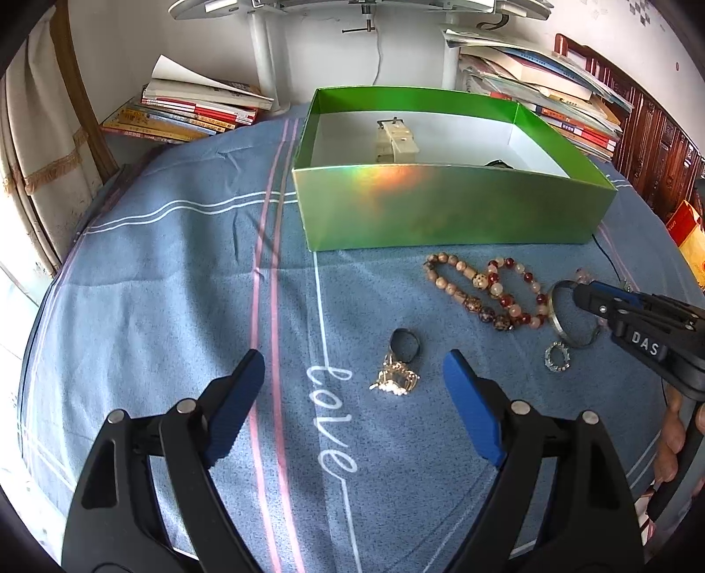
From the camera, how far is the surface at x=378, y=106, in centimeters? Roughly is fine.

That's 28 centimeters.

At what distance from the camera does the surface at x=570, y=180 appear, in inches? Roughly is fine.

The depth is 6 inches.

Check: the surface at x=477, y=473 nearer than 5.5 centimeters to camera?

No.

